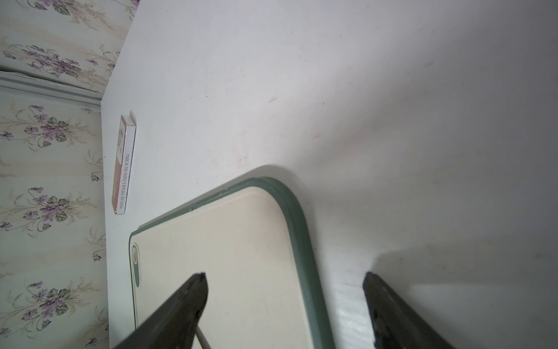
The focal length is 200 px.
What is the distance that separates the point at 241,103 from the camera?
6.09 inches

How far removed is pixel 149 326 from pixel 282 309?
84mm

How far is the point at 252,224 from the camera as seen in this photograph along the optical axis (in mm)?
145

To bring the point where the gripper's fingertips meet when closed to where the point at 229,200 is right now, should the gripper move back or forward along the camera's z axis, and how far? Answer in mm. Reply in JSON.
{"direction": "forward", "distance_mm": 68}

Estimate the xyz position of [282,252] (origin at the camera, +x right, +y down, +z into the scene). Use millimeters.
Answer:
(3, 47, 127)

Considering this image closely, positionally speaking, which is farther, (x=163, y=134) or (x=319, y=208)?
(x=163, y=134)

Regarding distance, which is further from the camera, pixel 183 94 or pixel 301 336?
pixel 183 94

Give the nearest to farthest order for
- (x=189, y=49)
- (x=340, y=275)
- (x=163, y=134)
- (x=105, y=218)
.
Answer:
(x=340, y=275), (x=189, y=49), (x=163, y=134), (x=105, y=218)

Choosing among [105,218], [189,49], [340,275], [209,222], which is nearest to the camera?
[340,275]

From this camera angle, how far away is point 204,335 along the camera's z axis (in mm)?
191

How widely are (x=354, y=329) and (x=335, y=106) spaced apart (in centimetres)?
10.7

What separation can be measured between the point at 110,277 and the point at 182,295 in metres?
0.653

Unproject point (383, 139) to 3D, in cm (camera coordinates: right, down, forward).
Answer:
(4.8, -1.5, 9.0)

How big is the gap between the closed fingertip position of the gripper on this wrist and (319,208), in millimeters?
43

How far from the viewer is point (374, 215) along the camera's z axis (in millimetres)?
93

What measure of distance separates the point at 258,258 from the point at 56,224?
750mm

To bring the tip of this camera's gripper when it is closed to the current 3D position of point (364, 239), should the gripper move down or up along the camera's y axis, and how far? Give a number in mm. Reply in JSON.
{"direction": "up", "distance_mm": 21}

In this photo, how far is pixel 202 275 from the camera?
0.309 feet

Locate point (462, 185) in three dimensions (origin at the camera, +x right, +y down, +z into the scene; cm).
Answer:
(6.9, 0.4, 7.3)

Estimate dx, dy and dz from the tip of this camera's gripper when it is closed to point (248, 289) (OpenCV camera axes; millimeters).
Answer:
(-24, 31, 53)

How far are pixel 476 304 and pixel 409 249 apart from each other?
0.98 inches

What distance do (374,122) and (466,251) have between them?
0.193ft

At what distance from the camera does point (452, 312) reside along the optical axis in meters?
0.075

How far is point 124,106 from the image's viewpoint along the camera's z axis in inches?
16.12

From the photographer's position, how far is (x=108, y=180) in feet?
1.843

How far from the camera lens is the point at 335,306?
105mm

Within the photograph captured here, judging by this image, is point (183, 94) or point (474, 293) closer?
point (474, 293)
